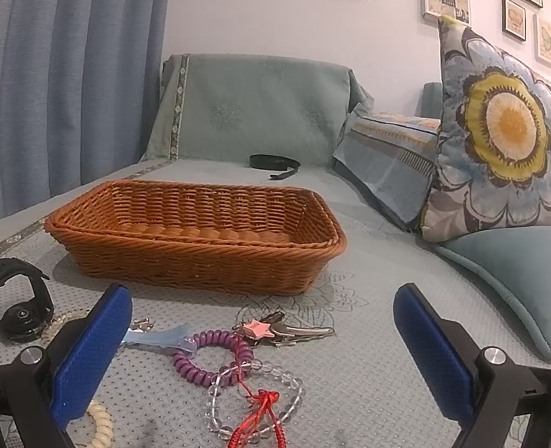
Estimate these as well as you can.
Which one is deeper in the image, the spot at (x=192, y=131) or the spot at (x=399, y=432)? the spot at (x=192, y=131)
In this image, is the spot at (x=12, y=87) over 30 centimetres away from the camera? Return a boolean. true
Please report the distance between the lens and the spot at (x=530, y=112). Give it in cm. 36.5 centimetres
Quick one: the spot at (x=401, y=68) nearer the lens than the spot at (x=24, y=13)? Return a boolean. false
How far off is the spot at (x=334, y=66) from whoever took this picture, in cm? 121.7 centimetres
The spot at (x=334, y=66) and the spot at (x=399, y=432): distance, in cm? 133.0 centimetres
